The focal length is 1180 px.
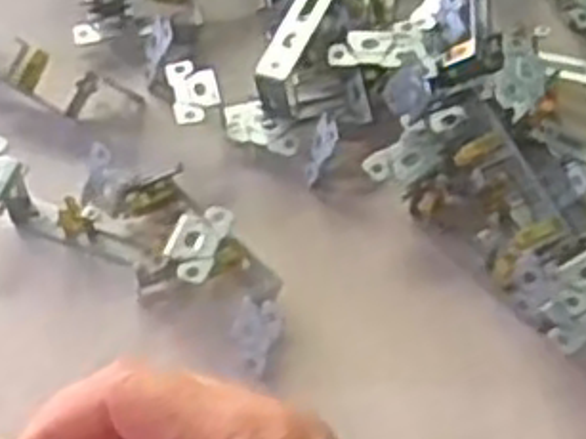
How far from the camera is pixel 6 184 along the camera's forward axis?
1.476 feet

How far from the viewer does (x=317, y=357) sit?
440 mm

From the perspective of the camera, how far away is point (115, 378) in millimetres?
345

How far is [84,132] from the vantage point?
0.486 metres

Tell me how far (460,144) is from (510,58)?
0.039m

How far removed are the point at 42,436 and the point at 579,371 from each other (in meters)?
0.191

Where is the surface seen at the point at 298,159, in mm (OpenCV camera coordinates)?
(2, -24, 479)

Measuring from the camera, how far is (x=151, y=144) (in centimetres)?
48.9

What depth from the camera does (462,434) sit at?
0.416m

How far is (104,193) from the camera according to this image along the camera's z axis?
1.502 ft

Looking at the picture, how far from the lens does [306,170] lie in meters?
0.477

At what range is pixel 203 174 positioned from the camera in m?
0.482

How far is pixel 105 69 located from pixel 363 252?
0.140 meters

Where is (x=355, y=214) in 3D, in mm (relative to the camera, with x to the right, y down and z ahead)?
(25, -2, 469)

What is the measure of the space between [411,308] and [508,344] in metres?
0.039

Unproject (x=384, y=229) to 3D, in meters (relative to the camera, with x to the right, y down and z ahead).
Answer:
(0.036, 0.004, 0.465)

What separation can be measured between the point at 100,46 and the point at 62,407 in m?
0.208
